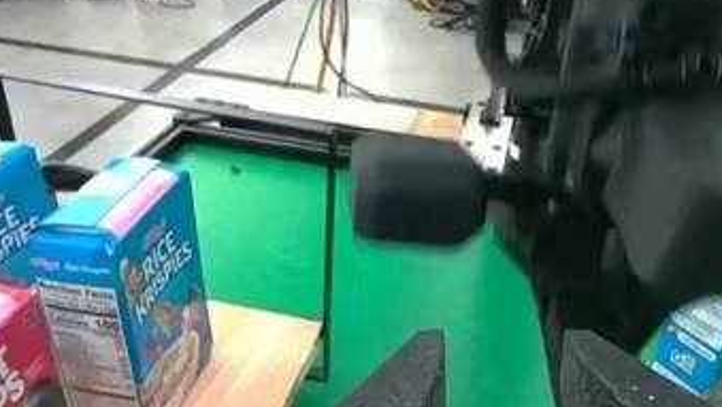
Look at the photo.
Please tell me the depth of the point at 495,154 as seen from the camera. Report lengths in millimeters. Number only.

715

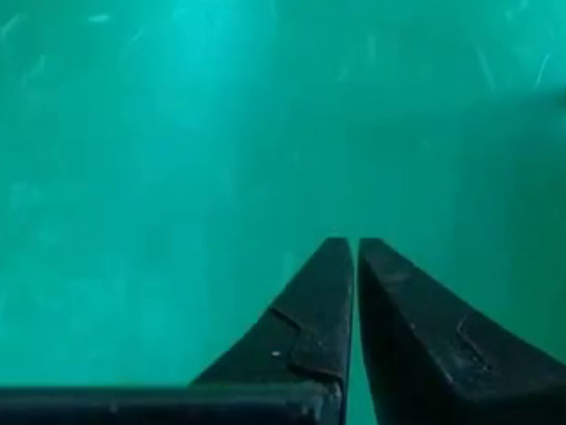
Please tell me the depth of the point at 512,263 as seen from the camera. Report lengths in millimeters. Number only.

214

